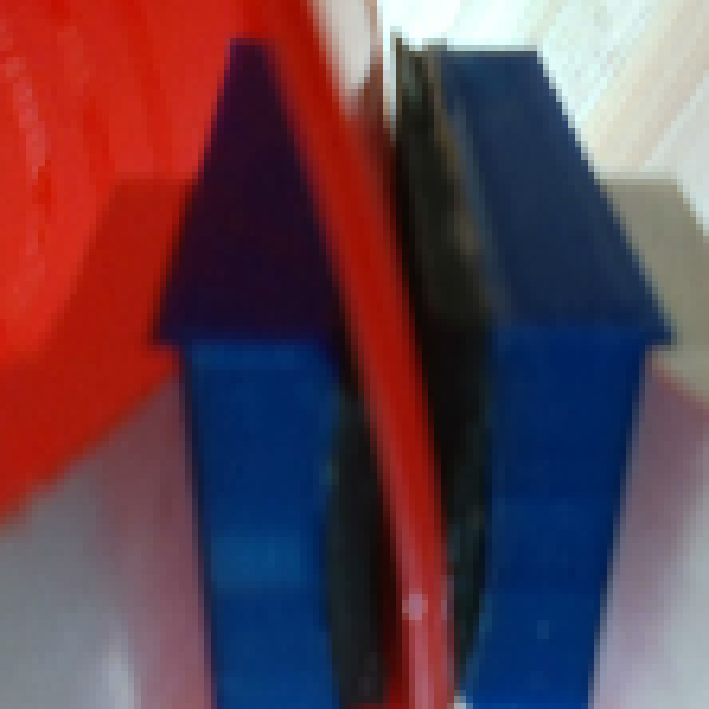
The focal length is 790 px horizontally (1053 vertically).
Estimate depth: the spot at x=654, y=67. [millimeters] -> 332 millimeters
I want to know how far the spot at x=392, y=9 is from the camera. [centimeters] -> 31.6 centimeters
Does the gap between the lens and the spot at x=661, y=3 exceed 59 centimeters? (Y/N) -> N
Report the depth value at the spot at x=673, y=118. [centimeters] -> 34.2 centimeters
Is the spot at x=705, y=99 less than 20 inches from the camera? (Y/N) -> Y
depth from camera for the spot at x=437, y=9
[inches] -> 12.5 inches
